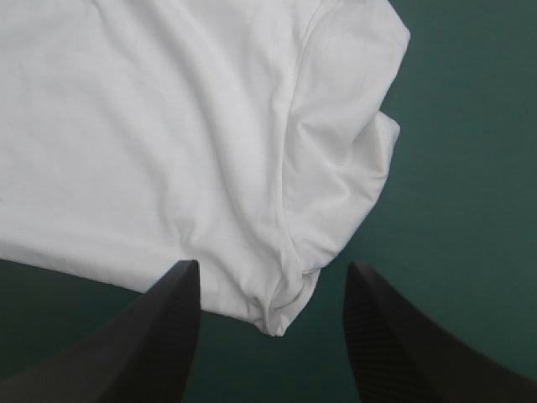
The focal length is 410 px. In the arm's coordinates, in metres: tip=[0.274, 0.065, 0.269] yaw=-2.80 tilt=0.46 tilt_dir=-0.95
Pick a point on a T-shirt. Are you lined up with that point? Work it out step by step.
T-shirt: pixel (213, 132)
Going straight down, the gripper lands at: (301, 246)
Error right in the picture ≈ -0.069 m
Error up in the picture ≈ 0.085 m
Picture right, in the arm's axes = (cos(yaw), sin(yaw)) = (cos(-2.80), sin(-2.80)) = (-0.942, -0.335)
Picture up, in the arm's axes = (-sin(yaw), cos(yaw)) = (0.335, -0.942)
Move = error right × picture right + error up × picture up = -0.069 × (-0.942, -0.335) + 0.085 × (0.335, -0.942) = (0.093, -0.057) m
Target = tip + move = (0.274, 0.065) + (0.093, -0.057) = (0.367, 0.008) m
Distance to move = √(0.093² + (-0.057)²) = 0.109 m
Lined up (within 0.02 m)? 0.109 ≥ 0.02, so no
